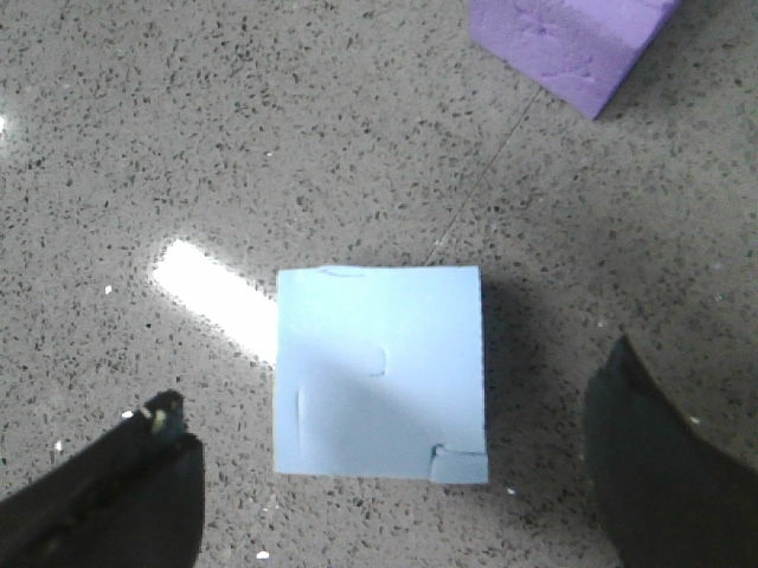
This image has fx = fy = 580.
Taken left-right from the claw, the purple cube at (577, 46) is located 0.06 meters to the right.
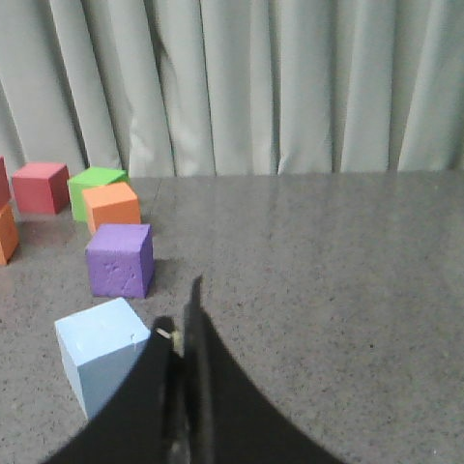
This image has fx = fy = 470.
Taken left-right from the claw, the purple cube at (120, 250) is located 0.06 meters to the left.
